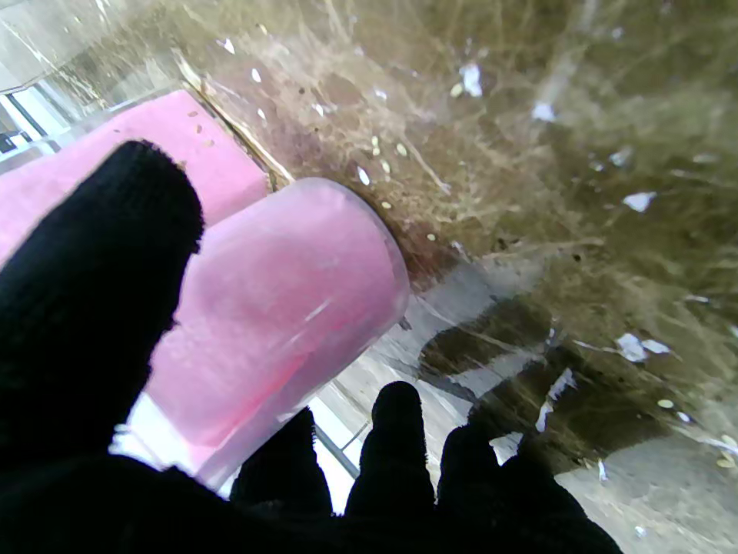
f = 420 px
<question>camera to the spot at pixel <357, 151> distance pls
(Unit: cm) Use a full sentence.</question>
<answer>As far as I can tell, the spot at pixel <357, 151> is 12.0 cm from the camera.</answer>
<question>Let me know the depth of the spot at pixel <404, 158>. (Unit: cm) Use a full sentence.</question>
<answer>The spot at pixel <404, 158> has a depth from the camera of 10.7 cm.</answer>
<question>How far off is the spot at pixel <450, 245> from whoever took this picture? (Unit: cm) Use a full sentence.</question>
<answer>Looking through the camera, the spot at pixel <450, 245> is about 11.5 cm away.</answer>
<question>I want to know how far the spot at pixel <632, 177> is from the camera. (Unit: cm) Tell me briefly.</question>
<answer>The spot at pixel <632, 177> sits 7.0 cm from the camera.</answer>
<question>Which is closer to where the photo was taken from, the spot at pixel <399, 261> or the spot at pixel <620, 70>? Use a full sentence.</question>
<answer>Depth-wise, of the spot at pixel <399, 261> and the spot at pixel <620, 70>, the nearer is the spot at pixel <620, 70>.</answer>
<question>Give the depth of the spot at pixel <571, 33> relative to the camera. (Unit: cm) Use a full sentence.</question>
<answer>Relative to the camera, the spot at pixel <571, 33> sits at a depth of 6.3 cm.</answer>
